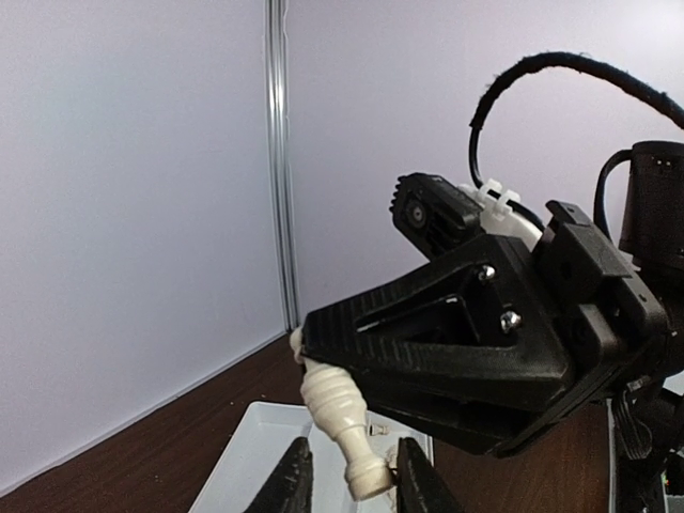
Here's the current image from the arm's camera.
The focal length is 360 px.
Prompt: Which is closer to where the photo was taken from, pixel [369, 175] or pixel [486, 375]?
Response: pixel [486, 375]

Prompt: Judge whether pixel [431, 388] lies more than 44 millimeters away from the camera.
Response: yes

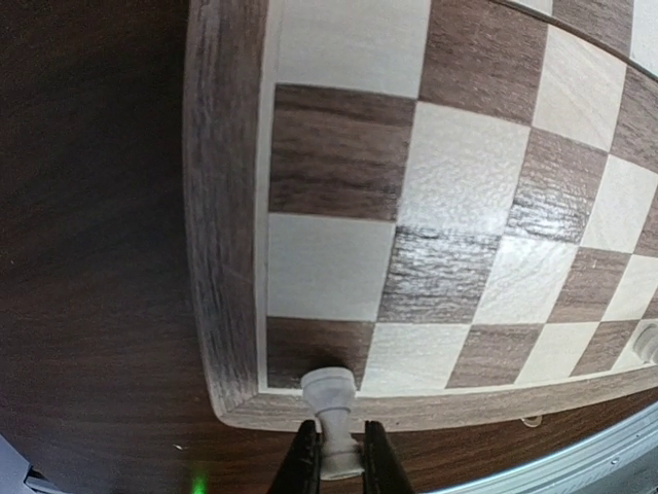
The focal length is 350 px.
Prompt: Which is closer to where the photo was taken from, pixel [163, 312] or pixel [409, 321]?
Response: pixel [409, 321]

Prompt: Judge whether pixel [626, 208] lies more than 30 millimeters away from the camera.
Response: yes

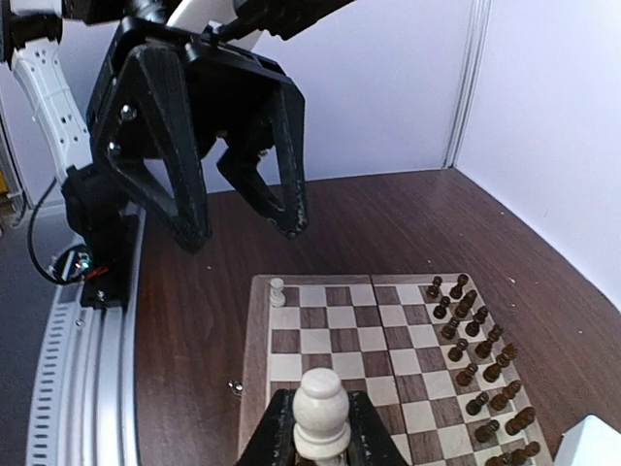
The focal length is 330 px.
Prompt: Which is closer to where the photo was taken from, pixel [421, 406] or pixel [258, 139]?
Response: pixel [258, 139]

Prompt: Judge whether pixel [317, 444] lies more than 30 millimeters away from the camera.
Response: yes

